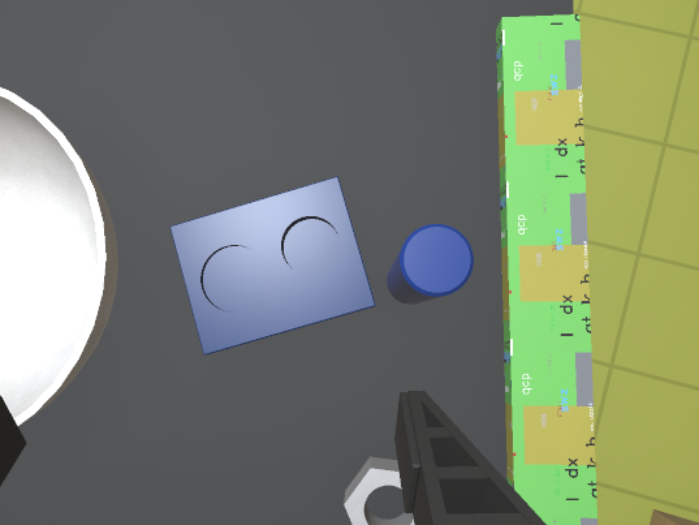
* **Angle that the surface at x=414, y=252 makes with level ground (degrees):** 0
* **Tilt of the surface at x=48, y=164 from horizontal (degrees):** 49
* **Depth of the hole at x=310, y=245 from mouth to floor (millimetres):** 7
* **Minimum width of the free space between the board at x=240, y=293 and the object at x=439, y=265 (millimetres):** 8
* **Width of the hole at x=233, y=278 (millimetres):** 30
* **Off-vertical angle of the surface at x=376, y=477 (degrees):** 90
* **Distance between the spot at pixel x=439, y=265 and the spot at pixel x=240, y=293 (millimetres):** 106
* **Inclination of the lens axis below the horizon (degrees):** 83
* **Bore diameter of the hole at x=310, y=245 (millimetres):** 26
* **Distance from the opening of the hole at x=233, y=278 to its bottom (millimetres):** 3
